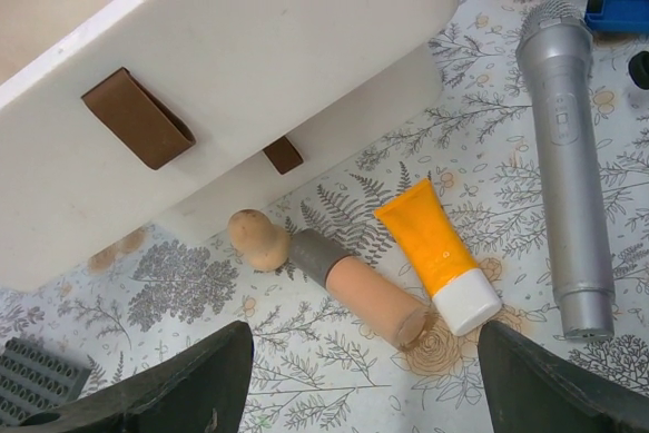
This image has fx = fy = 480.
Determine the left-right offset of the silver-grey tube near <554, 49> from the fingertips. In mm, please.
Right: 120 millimetres
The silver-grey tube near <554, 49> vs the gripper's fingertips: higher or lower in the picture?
Higher
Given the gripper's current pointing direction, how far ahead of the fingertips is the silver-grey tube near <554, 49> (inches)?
8.8 inches
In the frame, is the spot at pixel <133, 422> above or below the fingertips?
Below
